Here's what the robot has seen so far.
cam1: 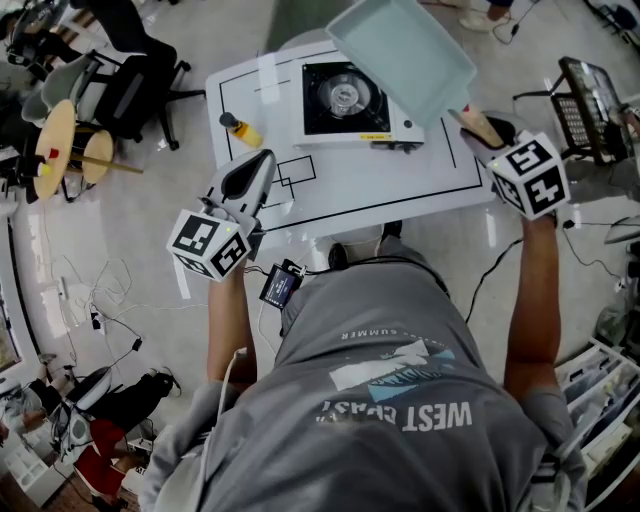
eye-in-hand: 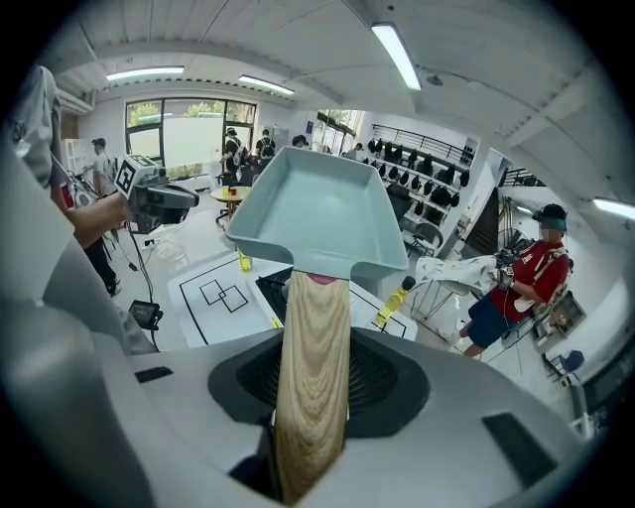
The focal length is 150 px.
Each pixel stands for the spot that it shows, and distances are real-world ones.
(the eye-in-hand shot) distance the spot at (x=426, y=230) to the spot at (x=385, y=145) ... 1.8 m
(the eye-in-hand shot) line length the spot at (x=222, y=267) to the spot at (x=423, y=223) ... 3.0 m
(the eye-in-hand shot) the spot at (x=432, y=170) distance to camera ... 2.1 m
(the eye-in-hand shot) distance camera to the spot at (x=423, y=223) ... 2.4 m
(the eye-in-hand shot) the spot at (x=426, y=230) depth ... 2.4 m
